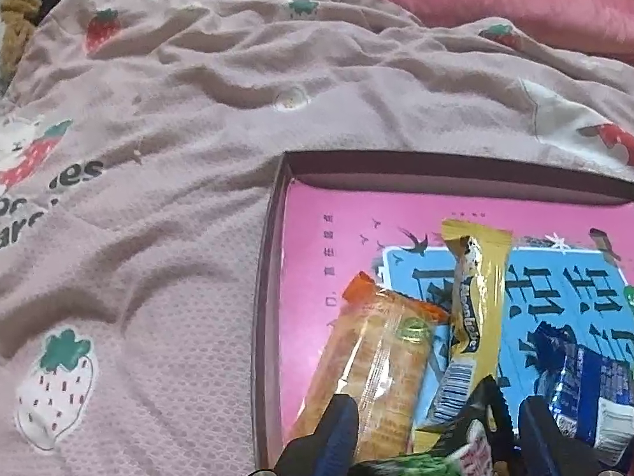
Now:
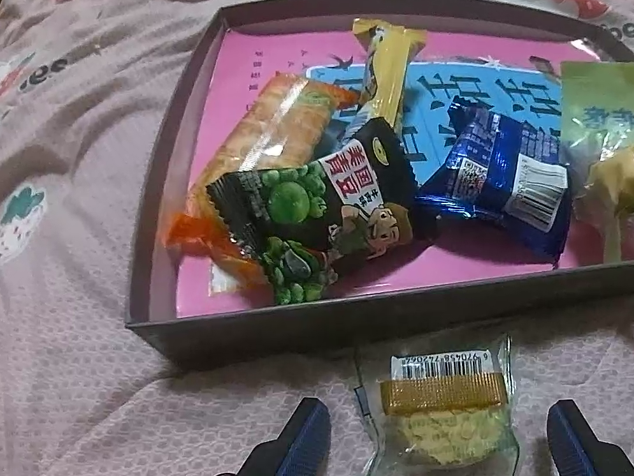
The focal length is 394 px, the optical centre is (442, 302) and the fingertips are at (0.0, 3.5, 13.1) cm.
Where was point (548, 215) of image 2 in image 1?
[617, 456]
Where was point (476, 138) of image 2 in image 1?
[567, 388]
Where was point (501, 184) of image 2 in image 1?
[586, 437]
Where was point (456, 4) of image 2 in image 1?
[525, 171]
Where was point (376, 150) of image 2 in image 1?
[489, 420]
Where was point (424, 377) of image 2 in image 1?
out of view
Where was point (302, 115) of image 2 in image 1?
[405, 355]
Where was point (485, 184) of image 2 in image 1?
[574, 439]
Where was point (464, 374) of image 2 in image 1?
out of view
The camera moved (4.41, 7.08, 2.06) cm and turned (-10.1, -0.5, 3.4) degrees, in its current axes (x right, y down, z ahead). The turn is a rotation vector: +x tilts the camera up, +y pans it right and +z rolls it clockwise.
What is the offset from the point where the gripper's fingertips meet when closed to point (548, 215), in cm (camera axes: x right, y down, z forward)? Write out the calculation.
In image 1: (617, 456)
Lens distortion: too large to triangulate
Depth by eye ≈ 14.5 cm
Right of the camera ≈ 4.1 cm
Down from the camera ≈ -3.3 cm
Offset = (right, down, depth) − fingertips = (4.1, -3.3, 14.5) − (0.0, 3.5, 13.1) = (4.1, -6.8, 1.4) cm
Between the fingers? no
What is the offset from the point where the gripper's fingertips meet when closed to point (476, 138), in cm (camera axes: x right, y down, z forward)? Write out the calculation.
In image 1: (567, 388)
Lens distortion: too large to triangulate
Depth by eye ≈ 14.8 cm
Right of the camera ≈ 1.4 cm
Down from the camera ≈ -6.6 cm
Offset = (right, down, depth) − fingertips = (1.4, -6.6, 14.8) − (0.0, 3.5, 13.1) = (1.4, -10.1, 1.7) cm
Between the fingers? no
